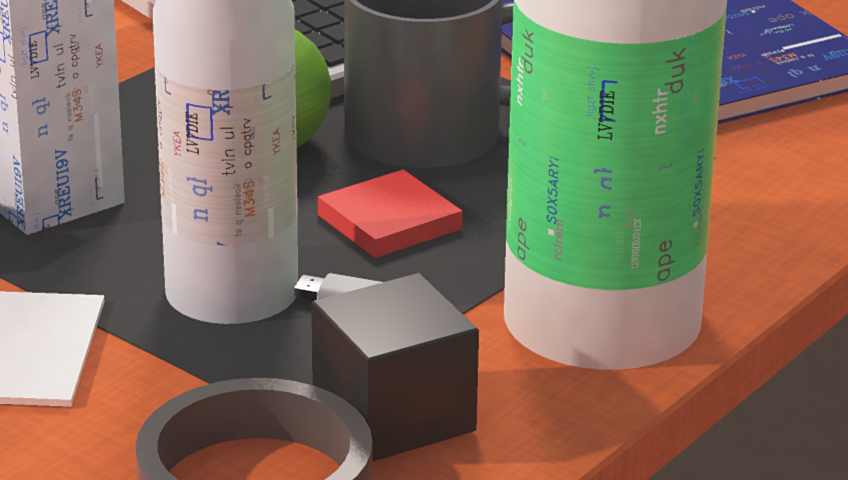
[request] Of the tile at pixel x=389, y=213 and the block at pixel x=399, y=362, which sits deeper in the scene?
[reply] tile
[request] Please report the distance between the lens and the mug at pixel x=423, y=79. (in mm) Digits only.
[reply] 1215
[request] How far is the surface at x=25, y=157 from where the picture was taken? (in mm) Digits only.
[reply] 1156
